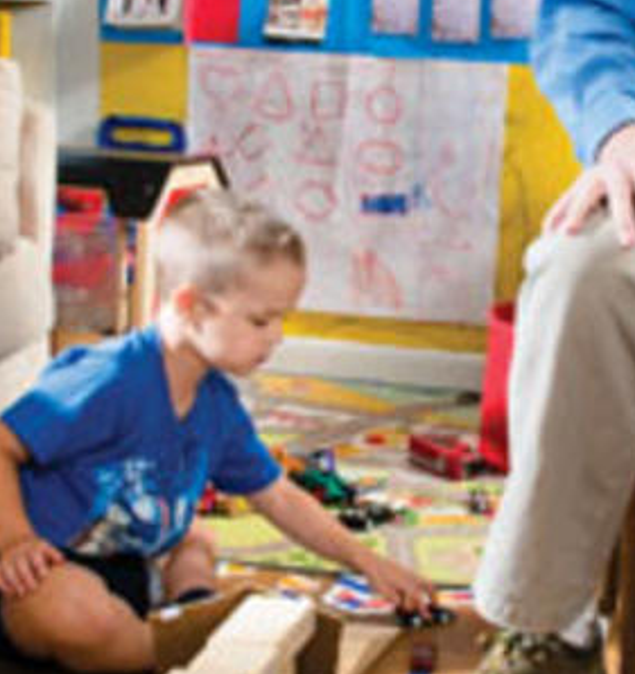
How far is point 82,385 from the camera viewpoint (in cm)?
191

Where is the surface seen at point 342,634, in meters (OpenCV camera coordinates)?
(0.03, 0.35, 1.99)

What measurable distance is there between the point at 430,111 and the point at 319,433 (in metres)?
0.87

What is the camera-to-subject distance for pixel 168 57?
395 cm

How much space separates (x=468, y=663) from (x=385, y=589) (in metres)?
0.16

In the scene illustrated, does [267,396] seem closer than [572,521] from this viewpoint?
No

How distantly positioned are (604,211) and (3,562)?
75cm

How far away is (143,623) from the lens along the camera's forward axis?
192 cm

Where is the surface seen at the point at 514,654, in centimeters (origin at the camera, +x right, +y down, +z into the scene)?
(21, 34, 179)

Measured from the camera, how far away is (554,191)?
3.75m

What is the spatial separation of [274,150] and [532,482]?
2.31 m

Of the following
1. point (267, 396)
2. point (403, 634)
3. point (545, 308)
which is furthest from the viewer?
point (267, 396)

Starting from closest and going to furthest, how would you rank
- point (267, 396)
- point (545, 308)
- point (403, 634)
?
point (545, 308) → point (403, 634) → point (267, 396)

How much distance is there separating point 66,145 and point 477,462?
1.47 metres

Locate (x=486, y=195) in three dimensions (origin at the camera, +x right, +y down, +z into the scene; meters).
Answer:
(0.38, -0.32, 3.77)

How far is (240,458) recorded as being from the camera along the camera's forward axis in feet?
6.72

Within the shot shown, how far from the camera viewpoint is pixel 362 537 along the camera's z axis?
2.61m

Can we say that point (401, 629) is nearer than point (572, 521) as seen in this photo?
No

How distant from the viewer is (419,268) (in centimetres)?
386

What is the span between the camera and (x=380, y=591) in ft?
6.63

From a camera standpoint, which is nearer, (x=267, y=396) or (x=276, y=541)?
(x=276, y=541)

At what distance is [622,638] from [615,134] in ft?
1.82

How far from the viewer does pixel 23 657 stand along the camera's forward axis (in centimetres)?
196
